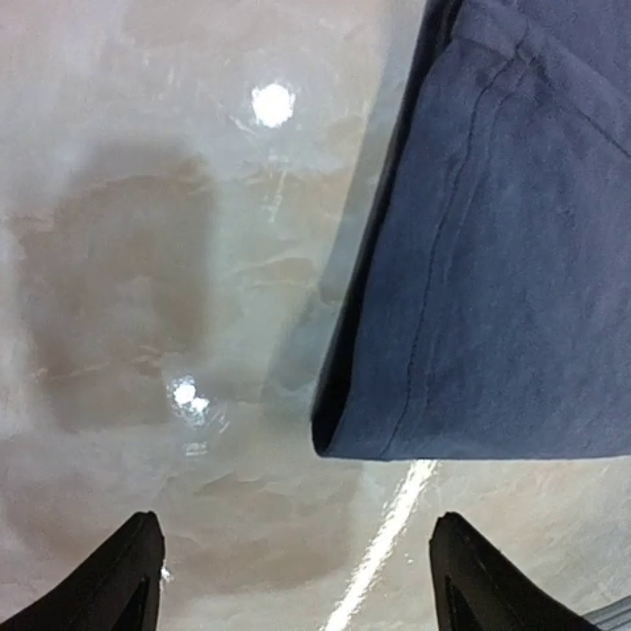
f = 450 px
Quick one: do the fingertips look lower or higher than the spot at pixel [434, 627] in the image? higher
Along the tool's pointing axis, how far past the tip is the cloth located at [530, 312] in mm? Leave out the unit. 56
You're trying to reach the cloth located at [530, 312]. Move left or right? right
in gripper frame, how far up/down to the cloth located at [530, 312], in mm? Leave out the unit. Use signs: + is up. 31
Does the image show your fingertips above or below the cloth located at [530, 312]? below
